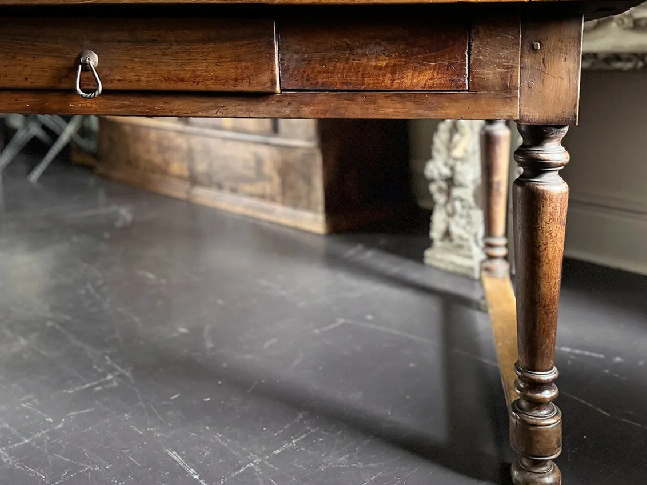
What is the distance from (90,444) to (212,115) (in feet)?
2.33

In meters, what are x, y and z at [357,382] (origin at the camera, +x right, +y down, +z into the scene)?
(0.07, 0.30, 1.61)

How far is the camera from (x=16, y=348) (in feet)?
6.11

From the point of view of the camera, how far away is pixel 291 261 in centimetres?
248

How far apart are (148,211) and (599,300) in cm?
197

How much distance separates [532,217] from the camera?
41.6 inches

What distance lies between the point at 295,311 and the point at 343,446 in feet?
2.32

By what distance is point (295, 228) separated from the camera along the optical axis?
2914 mm

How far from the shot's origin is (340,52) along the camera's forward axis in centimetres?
100

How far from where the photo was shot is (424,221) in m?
2.93

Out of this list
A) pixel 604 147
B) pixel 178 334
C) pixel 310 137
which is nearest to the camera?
pixel 178 334

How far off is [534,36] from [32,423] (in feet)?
3.84

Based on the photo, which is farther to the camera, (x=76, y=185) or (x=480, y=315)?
(x=76, y=185)

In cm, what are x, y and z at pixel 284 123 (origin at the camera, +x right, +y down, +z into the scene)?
(-15, -47, 291)

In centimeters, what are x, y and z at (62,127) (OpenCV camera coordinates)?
(-169, -75, 484)

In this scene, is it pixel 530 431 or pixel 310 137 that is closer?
pixel 530 431

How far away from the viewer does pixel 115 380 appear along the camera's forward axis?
1.66m

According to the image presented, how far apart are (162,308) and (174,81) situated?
3.85 feet

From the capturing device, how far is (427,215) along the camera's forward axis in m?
3.01

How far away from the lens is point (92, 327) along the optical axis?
6.51 ft

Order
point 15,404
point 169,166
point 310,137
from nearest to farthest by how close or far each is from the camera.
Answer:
point 15,404
point 310,137
point 169,166

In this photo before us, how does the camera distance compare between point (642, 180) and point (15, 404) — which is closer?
point (15, 404)

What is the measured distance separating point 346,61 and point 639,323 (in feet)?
4.06
